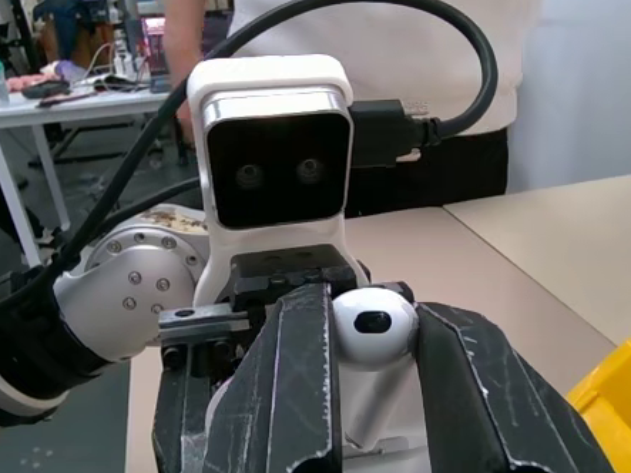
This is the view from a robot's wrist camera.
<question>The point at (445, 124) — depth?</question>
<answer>The camera is 18.5 cm from the point at (445, 124).</answer>
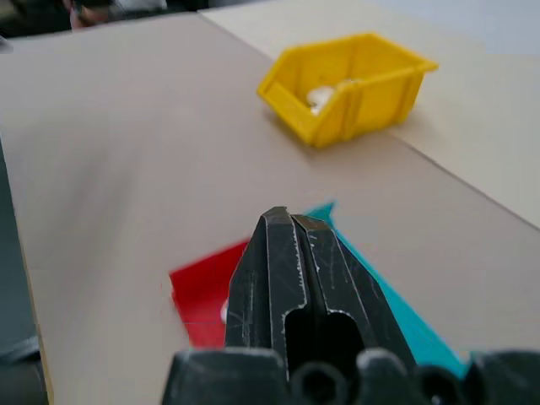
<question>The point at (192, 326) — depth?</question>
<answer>The camera is 22.8 cm from the point at (192, 326).</answer>
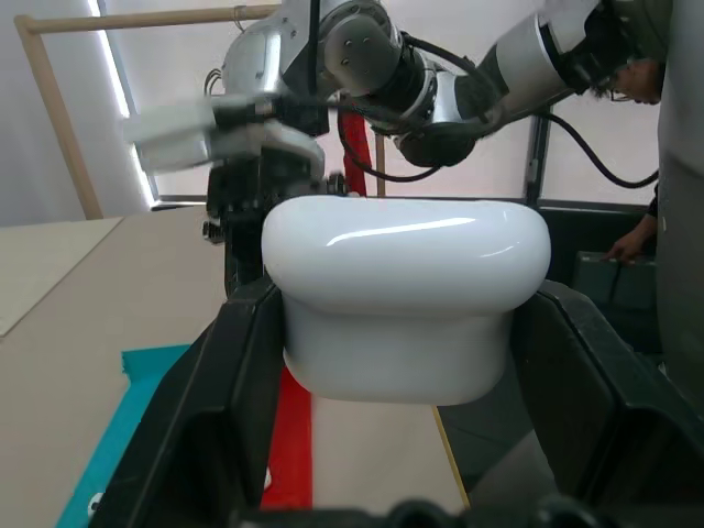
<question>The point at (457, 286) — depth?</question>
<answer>The camera is 7.6 cm from the point at (457, 286).</answer>
